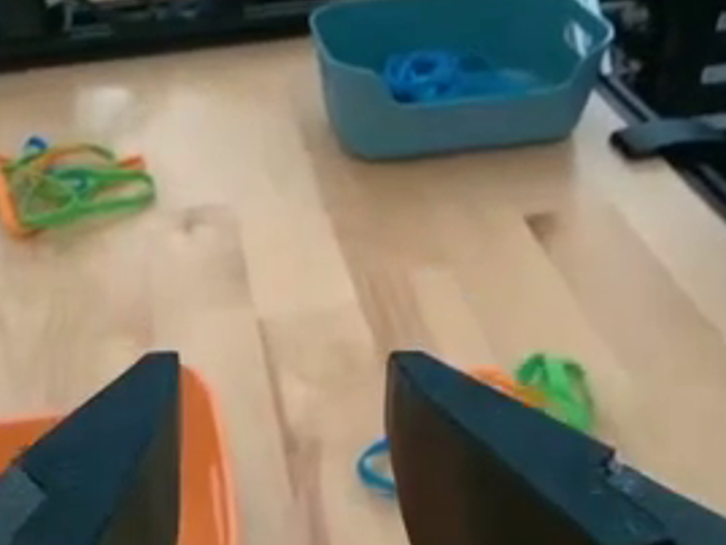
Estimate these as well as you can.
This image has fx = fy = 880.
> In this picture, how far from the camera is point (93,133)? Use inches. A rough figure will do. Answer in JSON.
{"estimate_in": 21}
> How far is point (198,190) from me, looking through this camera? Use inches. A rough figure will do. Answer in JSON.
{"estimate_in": 19}
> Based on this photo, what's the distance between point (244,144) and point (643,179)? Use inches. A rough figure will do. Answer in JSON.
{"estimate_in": 9}
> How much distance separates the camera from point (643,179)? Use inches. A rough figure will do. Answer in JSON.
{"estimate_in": 19}
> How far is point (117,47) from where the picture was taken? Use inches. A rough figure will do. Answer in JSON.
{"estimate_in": 24}
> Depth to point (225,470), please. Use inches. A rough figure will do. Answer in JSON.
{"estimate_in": 10}
